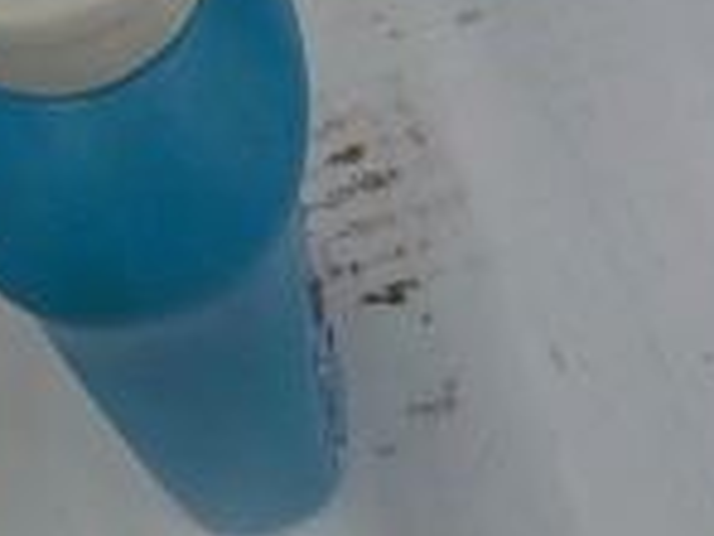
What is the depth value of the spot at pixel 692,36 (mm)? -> approx. 326 mm
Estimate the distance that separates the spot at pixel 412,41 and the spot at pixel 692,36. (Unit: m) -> approx. 0.083 m
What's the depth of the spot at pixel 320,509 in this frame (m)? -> approx. 0.268 m
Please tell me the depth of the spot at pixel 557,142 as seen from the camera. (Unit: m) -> approx. 0.312 m
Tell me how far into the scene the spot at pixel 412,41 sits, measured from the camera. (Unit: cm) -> approx. 32.7 cm
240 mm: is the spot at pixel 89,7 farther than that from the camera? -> no
